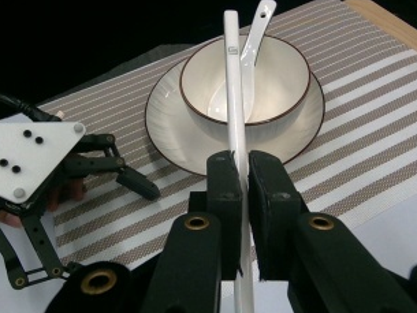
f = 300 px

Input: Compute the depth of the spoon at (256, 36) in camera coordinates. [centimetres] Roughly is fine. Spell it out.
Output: Twenty-eight centimetres.
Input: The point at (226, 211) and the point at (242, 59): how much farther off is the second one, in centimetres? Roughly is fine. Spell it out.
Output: Twenty-one centimetres.
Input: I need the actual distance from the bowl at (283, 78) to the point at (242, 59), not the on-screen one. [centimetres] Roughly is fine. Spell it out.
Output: Four centimetres.
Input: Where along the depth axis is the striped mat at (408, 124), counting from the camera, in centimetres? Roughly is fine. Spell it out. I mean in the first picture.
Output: Twenty-nine centimetres.
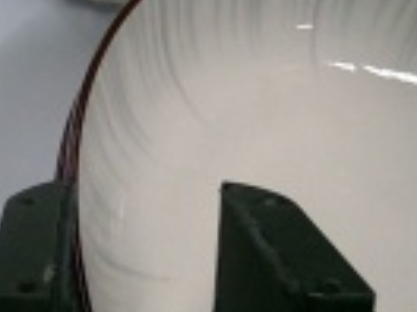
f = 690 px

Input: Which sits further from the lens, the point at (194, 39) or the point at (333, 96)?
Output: The point at (333, 96).
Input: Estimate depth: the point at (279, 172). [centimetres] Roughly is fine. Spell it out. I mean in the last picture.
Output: Eighteen centimetres.
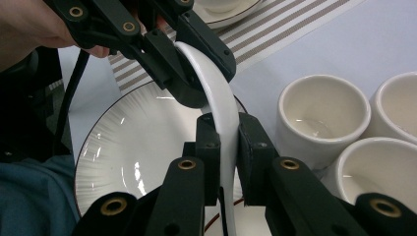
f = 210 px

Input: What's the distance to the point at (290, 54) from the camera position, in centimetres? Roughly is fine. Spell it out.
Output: Twenty-eight centimetres.
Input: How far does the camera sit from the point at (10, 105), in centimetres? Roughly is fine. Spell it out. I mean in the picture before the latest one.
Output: Eighteen centimetres.
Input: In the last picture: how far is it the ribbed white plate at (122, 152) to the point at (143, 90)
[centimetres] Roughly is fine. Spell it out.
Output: Eight centimetres.
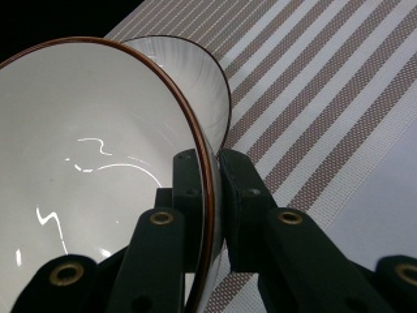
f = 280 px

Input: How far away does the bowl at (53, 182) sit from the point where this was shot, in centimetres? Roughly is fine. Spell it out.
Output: Seventeen centimetres.
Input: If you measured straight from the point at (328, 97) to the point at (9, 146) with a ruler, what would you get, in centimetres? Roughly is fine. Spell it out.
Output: Twenty-two centimetres.
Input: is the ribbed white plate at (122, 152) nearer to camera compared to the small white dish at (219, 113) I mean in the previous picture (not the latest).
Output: No.
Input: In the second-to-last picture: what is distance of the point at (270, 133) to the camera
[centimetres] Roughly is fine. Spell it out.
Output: Twenty-three centimetres.
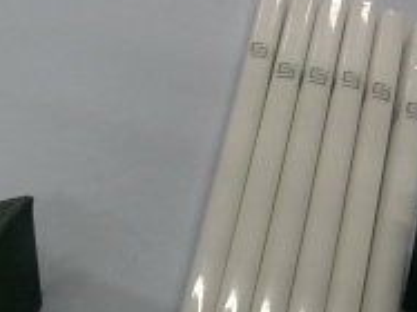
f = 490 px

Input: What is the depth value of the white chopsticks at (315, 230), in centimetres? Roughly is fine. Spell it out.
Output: Ten centimetres.
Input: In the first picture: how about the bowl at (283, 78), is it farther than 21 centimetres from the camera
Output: Yes.
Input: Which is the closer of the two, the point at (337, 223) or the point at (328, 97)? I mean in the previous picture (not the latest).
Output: The point at (337, 223).
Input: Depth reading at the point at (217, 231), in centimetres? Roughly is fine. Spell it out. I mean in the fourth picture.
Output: Eight centimetres.
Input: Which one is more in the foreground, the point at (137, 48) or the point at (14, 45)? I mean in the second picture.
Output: The point at (137, 48).
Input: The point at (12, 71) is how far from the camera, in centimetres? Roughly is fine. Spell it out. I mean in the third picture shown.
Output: Twenty-nine centimetres.
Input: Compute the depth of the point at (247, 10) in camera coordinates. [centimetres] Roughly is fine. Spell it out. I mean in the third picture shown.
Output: Thirty centimetres.
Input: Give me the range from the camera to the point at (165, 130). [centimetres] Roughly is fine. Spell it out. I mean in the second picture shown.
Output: Sixteen centimetres.
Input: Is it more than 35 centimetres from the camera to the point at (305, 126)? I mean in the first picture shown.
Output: No.
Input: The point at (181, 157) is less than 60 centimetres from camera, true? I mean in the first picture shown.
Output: Yes.
